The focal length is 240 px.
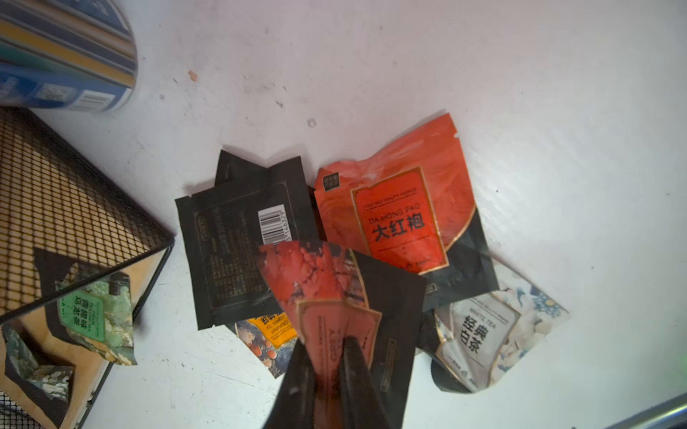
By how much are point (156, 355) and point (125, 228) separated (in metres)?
0.122

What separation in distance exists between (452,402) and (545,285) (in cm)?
9.7

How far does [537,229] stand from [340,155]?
11.2cm

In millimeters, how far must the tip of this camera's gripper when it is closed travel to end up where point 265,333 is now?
104

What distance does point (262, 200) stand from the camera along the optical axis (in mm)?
141

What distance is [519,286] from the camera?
13.5 centimetres

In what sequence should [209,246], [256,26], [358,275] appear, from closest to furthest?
[358,275]
[256,26]
[209,246]

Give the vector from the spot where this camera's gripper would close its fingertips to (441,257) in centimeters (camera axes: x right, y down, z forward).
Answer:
(5.5, -3.0, 3.0)

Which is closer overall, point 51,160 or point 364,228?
point 364,228

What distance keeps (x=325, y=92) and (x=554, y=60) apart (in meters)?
0.106

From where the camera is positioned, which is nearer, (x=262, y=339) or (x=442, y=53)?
(x=442, y=53)

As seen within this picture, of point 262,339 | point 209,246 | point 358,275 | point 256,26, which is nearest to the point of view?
point 358,275

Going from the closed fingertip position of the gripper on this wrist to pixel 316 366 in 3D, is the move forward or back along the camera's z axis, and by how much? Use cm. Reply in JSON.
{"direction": "back", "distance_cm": 2.1}

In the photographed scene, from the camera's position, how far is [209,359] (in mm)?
203

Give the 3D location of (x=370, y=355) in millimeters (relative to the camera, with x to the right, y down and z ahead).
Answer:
(14, 53, 96)

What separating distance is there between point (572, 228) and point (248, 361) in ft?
0.752

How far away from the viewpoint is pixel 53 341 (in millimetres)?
214

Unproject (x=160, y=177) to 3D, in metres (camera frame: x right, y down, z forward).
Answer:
(-0.120, -0.024, 0.165)

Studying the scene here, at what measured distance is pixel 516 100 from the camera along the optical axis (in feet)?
0.374

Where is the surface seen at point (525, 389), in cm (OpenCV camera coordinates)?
(12.1, 10.4, 15.2)

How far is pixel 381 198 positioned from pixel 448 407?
15.0cm

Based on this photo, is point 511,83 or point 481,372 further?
point 481,372

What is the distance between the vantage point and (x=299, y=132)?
0.139 meters

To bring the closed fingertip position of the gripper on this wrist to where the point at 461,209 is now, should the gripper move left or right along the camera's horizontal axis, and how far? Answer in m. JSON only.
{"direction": "right", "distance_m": 0.062}

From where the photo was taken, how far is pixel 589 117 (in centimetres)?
11.0

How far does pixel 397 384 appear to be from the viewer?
99 millimetres

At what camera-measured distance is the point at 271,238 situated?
141 millimetres
